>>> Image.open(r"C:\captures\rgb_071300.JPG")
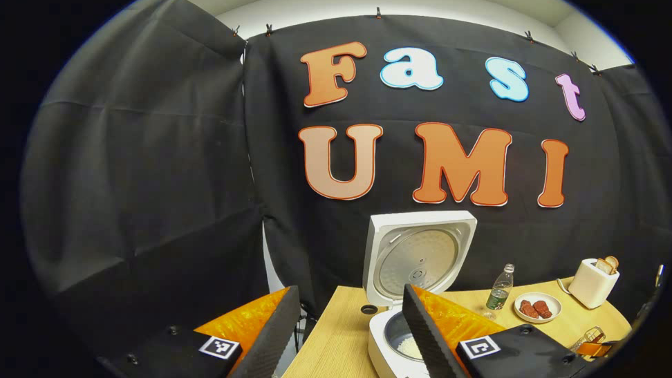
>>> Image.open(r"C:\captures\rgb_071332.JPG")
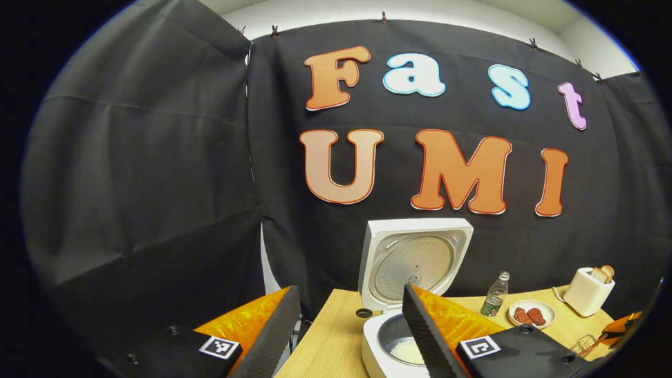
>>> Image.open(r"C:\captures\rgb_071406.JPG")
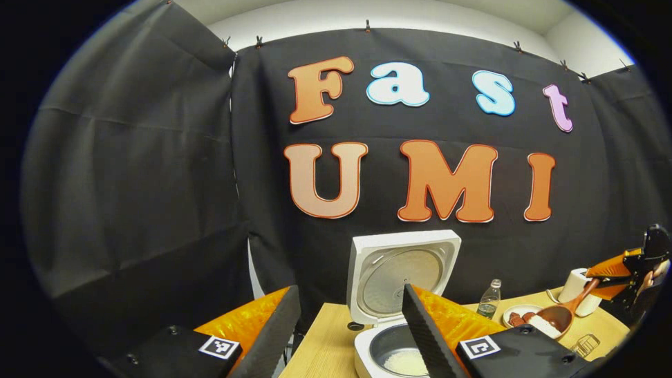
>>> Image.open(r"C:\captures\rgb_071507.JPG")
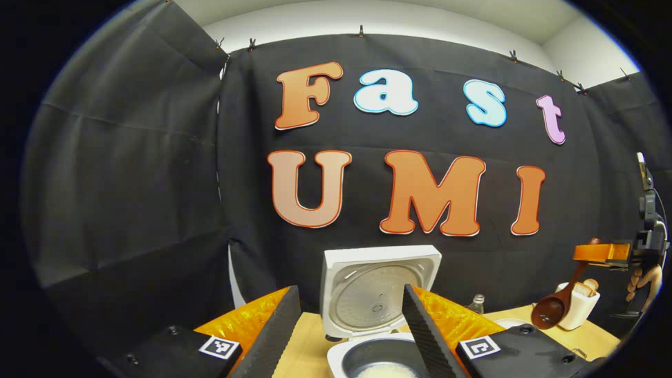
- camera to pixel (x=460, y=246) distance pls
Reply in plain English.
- It's about 66.1 centimeters away.
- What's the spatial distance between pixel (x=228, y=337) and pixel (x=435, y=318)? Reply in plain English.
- I'd say 10.8 centimeters.
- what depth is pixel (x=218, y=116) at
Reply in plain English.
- I'd estimate 86.0 centimeters.
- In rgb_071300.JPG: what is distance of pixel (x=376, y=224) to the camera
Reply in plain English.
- Somewhere near 35.4 centimeters.
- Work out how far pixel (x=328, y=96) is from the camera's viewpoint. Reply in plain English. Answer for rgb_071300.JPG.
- Its depth is about 79.4 centimeters.
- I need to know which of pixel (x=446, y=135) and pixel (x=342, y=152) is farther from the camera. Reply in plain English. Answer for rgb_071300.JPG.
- I'd go with pixel (x=342, y=152).
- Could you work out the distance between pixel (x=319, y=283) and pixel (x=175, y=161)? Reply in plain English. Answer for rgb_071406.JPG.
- My estimate is 76.0 centimeters.
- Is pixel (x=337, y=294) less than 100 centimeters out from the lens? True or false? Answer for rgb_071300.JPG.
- True
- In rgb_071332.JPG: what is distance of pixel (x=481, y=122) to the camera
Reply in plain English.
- Close to 63.6 centimeters.
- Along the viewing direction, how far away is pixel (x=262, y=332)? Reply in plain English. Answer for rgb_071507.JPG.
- Its depth is about 8.4 centimeters.
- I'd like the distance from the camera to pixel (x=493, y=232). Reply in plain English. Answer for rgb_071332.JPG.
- Pixel (x=493, y=232) sits about 64.2 centimeters away.
